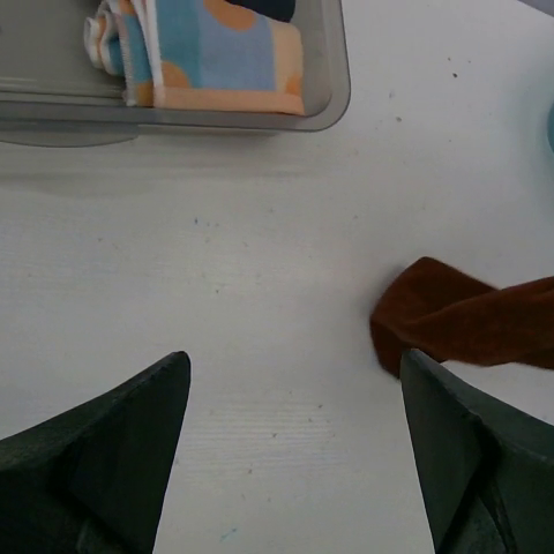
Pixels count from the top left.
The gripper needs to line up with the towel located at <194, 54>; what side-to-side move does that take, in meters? 0.083 metres left
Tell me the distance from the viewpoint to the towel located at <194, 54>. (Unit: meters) 0.327 metres
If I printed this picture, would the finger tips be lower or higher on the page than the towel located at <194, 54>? lower
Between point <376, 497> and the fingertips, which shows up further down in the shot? point <376, 497>
